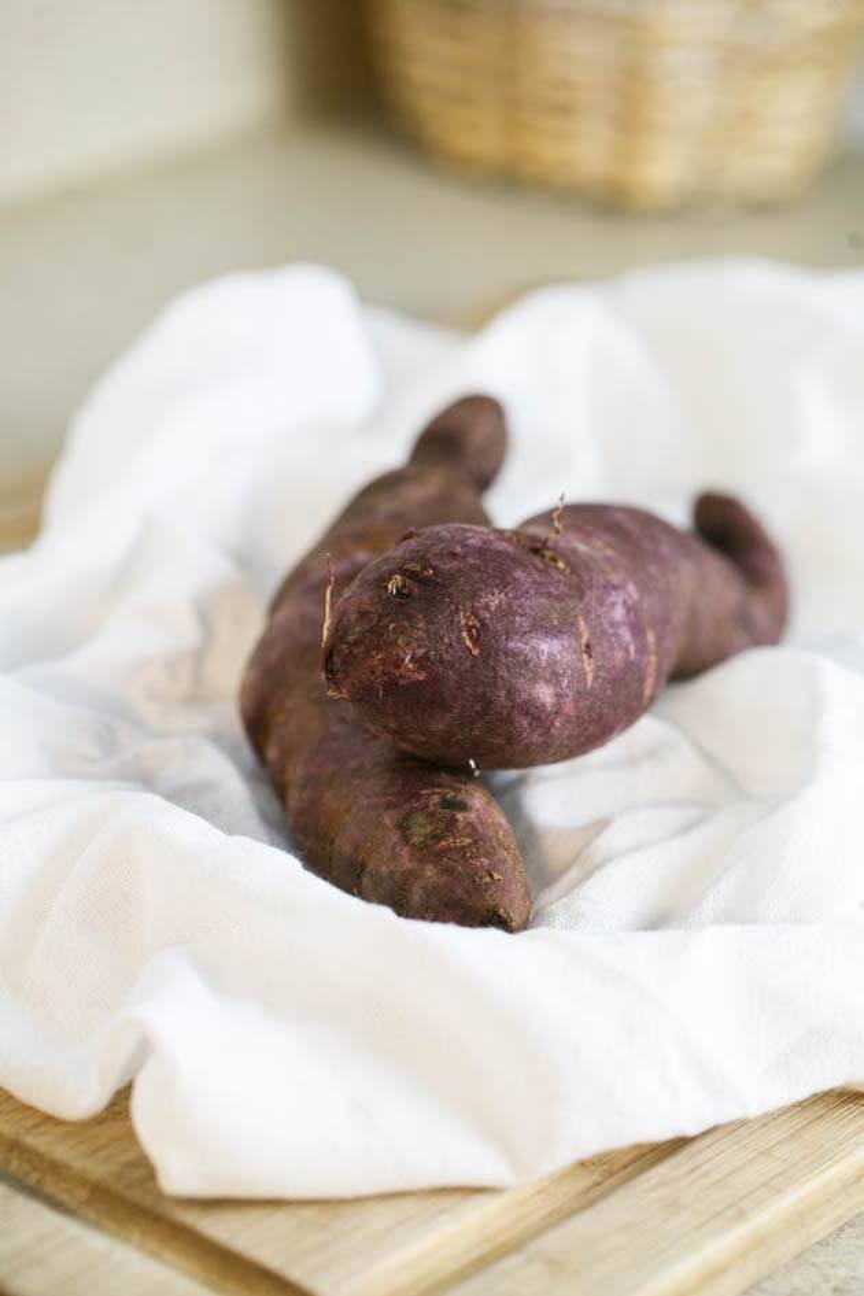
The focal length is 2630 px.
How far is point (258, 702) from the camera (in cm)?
71.9
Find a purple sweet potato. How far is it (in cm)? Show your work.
Location: (353, 767)
Edges: (386, 903), (423, 434)
Size in the image = √((423 − 386)² + (903 − 434)²) = 470 px
True size ≈ 12.0 cm
Depth = focal length × true size ÷ size in the image = 2630 × 12.0 ÷ 470 = 67.1 cm
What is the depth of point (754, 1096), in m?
0.607
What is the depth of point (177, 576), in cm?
81.1
